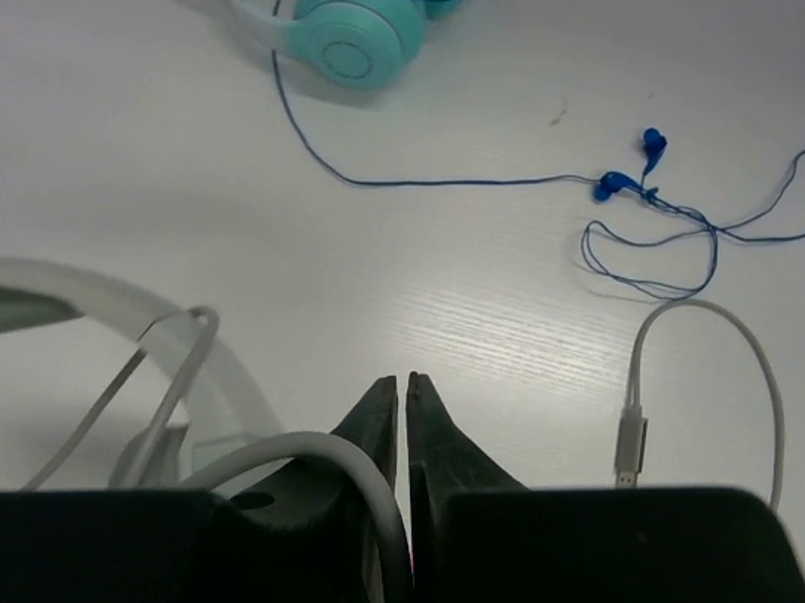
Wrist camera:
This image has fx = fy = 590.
Right or left: which way to slide the gripper toward the headphones seen at (355,25)?
Left
gripper pushed 10 cm where it points... still short of the headphones seen at (355,25)?
Yep
